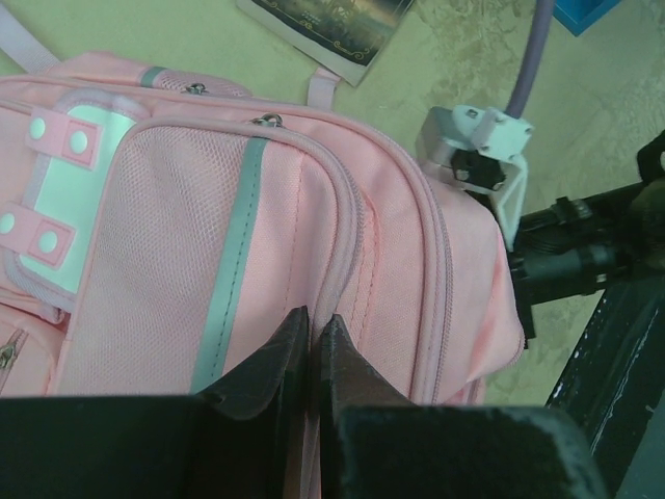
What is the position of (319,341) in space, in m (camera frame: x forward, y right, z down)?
(0.109, -0.005, 0.024)

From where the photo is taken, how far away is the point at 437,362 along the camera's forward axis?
156 millimetres

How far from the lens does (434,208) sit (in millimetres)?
158

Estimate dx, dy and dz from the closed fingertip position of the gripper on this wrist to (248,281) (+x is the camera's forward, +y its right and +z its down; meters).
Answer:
(0.005, -0.026, -0.014)

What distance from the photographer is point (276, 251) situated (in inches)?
6.09

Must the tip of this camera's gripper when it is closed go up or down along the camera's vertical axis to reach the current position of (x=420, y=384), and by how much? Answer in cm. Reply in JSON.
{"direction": "down", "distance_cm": 2.5}

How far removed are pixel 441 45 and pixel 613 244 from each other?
324 mm

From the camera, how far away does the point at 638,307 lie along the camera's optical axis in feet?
1.49

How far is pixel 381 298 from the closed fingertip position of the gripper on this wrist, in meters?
0.03

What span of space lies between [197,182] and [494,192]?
0.14 m

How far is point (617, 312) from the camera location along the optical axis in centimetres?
44.9

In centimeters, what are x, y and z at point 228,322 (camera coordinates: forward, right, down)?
(15.3, -4.2, 2.6)

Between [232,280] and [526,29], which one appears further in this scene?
[526,29]

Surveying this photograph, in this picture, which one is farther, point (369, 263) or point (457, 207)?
point (457, 207)

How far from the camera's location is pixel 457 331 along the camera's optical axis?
0.17 metres

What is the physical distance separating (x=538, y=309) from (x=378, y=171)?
34.6cm

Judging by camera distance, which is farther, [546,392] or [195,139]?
[546,392]

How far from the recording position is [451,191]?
0.19m

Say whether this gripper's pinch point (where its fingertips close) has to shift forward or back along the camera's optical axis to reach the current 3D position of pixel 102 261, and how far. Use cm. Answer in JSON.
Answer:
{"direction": "forward", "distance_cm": 2.5}

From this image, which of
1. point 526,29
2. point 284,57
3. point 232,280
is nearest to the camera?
point 232,280

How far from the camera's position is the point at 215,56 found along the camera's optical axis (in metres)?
0.39

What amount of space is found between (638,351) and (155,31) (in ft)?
1.98

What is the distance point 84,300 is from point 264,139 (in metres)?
0.11

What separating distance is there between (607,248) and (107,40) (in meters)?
0.44

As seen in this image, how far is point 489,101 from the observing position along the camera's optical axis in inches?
17.82

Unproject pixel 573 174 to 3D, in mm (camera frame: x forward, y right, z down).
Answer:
(465, 271, -91)

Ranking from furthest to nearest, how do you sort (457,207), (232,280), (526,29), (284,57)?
(526,29) → (284,57) → (457,207) → (232,280)
